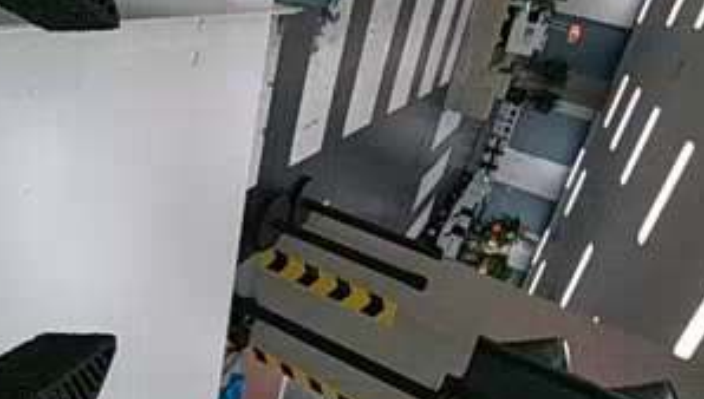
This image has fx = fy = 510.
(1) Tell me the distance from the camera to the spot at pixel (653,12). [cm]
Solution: 1134 centimetres
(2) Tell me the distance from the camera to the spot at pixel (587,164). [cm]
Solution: 1242 centimetres
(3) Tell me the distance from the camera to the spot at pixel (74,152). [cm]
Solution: 41 centimetres
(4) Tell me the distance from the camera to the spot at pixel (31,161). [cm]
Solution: 37 centimetres
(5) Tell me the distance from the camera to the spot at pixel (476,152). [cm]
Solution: 1362 centimetres
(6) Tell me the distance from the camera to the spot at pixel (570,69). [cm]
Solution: 1426 centimetres
